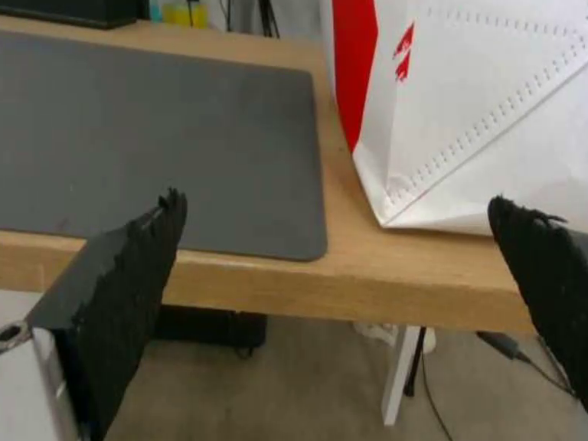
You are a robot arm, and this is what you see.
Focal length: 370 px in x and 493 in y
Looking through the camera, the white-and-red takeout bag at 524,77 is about 19 cm away.
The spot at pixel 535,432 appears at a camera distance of 109 cm.
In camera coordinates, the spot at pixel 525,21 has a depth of 18 cm.
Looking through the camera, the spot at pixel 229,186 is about 25 cm away.
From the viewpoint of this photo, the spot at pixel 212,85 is 43 cm away.
